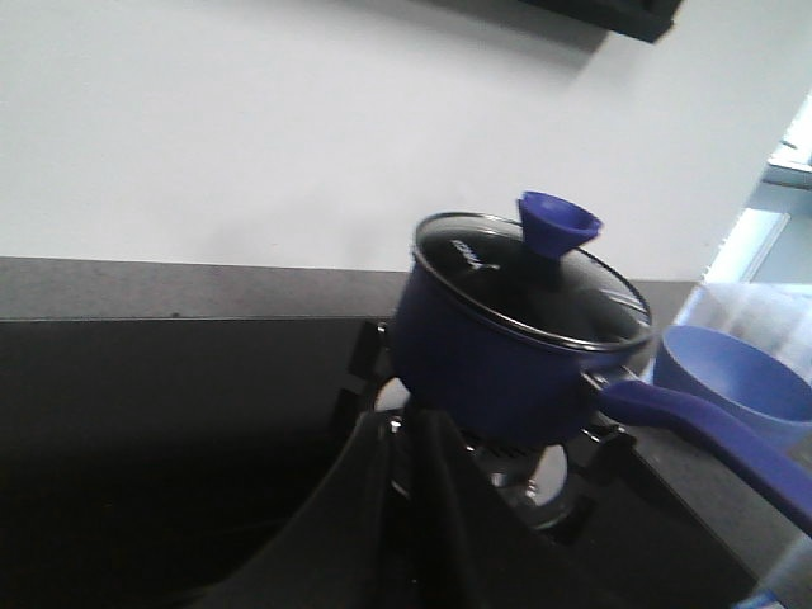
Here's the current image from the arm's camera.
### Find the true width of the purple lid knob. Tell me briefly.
0.044 meters wide.

